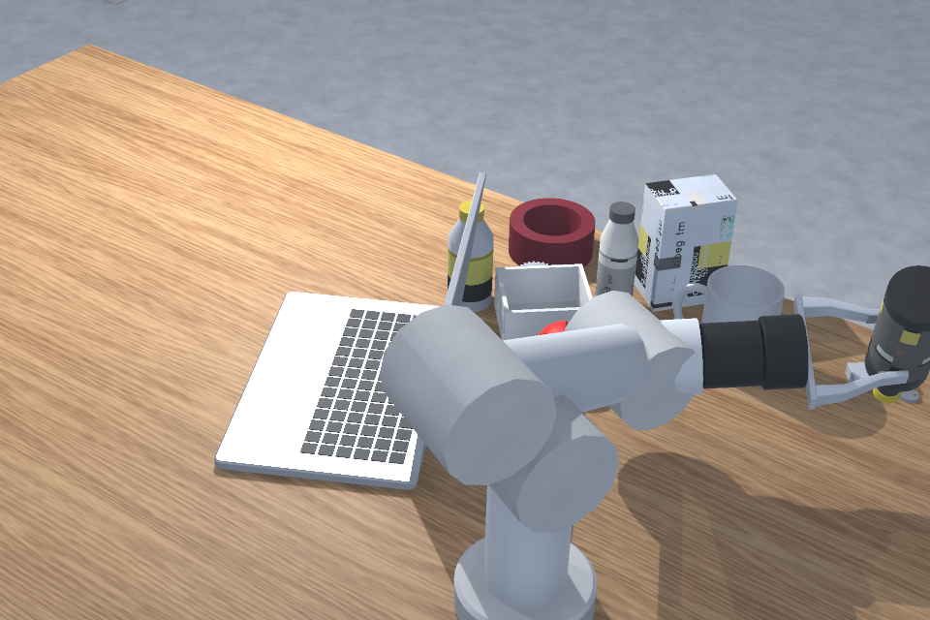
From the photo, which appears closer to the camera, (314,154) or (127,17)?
(314,154)

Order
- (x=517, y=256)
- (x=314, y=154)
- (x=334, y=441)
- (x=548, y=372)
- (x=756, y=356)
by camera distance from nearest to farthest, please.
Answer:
(x=548, y=372)
(x=756, y=356)
(x=334, y=441)
(x=517, y=256)
(x=314, y=154)

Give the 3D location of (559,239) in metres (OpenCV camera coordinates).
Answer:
(0.119, -0.089, 1.707)

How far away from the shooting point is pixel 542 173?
3.35 metres

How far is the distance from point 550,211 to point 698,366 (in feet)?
1.58

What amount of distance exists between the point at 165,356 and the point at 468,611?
0.54 m

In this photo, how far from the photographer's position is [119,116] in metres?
2.06

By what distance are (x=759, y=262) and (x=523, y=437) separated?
2084 mm

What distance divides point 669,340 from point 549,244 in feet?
1.28

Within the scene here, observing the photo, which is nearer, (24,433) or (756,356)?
(756,356)

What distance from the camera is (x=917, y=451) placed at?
4.801ft

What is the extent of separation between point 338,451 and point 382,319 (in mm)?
241

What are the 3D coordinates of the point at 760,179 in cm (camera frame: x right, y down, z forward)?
(73.2, -32.2, 334.5)

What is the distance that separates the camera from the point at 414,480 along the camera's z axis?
1389 millimetres

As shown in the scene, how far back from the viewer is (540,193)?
327.3 centimetres

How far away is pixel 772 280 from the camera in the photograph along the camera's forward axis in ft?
5.09

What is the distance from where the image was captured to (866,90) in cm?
375.7

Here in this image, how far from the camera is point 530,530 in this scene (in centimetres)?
116.9

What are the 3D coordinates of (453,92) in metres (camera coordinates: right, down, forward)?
(-0.031, -0.595, 3.702)

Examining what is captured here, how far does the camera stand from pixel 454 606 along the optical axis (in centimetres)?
126.4

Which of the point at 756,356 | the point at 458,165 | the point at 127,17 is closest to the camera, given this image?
the point at 756,356

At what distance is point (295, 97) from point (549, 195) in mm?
827

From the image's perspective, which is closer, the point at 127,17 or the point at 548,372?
the point at 548,372
